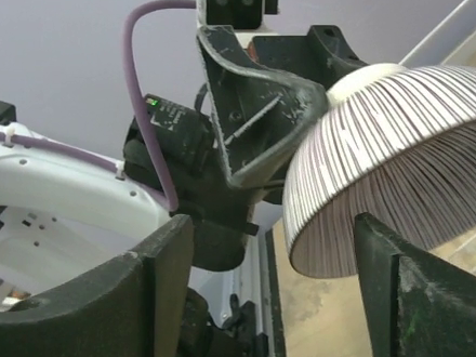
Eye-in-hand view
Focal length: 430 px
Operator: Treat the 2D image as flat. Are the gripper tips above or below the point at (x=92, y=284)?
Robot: The gripper tips appear above the point at (x=92, y=284) in the 2D image.
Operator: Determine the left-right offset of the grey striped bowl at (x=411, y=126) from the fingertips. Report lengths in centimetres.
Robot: Maybe 4cm right.
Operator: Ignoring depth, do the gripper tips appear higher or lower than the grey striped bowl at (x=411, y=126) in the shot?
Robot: The gripper tips are lower in the shot.
